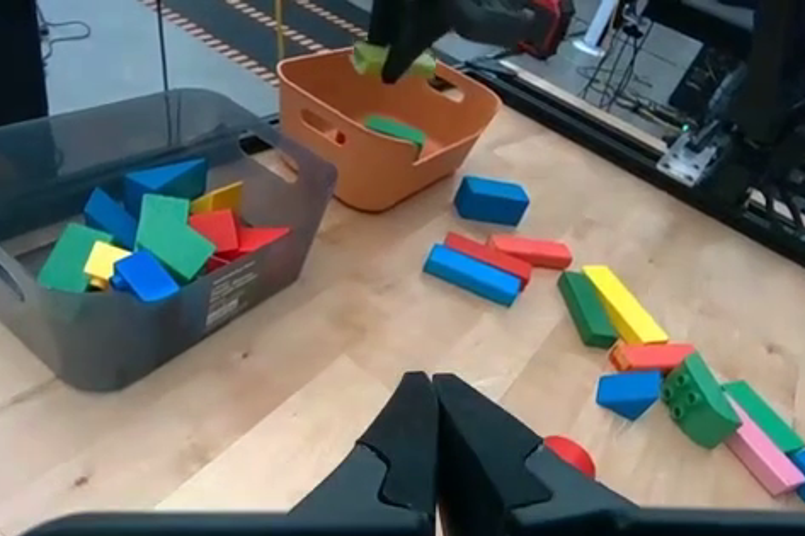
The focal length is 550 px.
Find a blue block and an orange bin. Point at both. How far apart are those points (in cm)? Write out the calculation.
Blue block: pixel (448, 264), depth: about 43.2 cm
Orange bin: pixel (336, 84), depth: about 52.4 cm
Difference across the image: about 20.3 cm
Depth difference = 52.4 - 43.2 = 9.2 cm
Total distance = sqrt(difference across the image^2 + depth difference^2) = sqrt(20.3^2 + 9.2^2) = 22.3 cm
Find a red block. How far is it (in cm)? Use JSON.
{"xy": [547, 254], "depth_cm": 47.7}
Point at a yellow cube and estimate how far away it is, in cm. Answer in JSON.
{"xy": [104, 254], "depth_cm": 31.2}
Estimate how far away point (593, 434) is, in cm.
36.4
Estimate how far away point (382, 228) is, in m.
0.47
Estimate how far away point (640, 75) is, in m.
3.50
